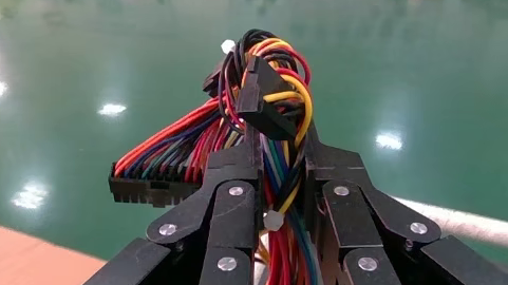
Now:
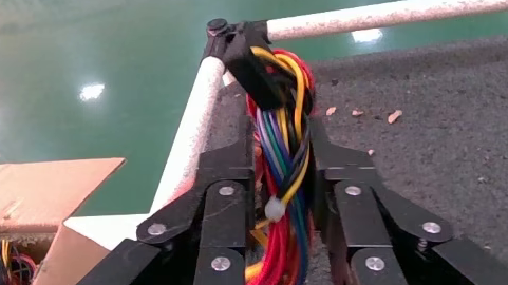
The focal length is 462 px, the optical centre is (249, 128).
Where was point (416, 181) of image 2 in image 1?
out of view
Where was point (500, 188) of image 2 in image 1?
out of view
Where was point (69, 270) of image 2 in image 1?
out of view
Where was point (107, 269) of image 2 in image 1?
on the gripper
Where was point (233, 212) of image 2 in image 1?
on the gripper
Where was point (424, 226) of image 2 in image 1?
on the gripper
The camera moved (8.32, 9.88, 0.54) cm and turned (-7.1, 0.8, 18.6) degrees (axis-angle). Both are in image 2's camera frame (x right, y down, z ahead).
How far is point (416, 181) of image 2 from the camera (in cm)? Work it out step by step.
Same point in image 1: out of view, so can't triangulate
Depth ≈ 42.3 cm
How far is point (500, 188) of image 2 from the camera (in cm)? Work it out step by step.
Same point in image 1: out of view, so can't triangulate
Depth ≈ 39.6 cm
